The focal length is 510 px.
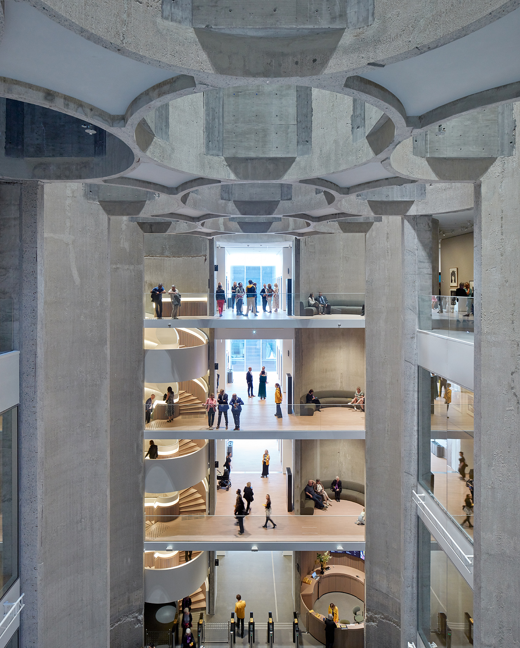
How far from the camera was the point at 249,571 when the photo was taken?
23.5 metres

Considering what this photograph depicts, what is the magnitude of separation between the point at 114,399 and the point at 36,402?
21.0 feet

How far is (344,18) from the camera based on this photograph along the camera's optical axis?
573 cm

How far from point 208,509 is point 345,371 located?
872 cm

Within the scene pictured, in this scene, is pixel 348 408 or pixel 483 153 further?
pixel 348 408

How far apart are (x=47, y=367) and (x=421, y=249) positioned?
391 inches

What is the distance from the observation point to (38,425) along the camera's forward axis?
10193 mm

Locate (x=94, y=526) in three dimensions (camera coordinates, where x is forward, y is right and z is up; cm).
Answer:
(1274, -415, -507)

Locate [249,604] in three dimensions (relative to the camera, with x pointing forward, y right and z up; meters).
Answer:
(20.47, -0.43, -11.20)

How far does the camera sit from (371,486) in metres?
17.1

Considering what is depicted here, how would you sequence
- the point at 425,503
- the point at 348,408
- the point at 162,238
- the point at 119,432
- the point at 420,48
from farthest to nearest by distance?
the point at 162,238 → the point at 348,408 → the point at 119,432 → the point at 425,503 → the point at 420,48

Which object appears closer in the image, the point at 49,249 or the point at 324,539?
the point at 49,249

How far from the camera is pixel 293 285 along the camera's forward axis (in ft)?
80.9

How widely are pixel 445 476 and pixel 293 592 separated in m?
12.8

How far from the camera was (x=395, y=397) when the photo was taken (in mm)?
16294

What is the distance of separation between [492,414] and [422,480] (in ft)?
17.2

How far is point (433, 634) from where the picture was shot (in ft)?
40.6

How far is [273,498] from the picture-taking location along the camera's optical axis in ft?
66.9

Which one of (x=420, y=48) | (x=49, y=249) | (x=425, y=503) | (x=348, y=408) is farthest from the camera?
(x=348, y=408)

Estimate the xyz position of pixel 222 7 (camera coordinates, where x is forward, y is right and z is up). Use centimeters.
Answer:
(574, -42, 358)

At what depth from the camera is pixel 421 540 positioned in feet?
44.2

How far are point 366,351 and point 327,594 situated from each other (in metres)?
10.2

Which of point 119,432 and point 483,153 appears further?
point 119,432
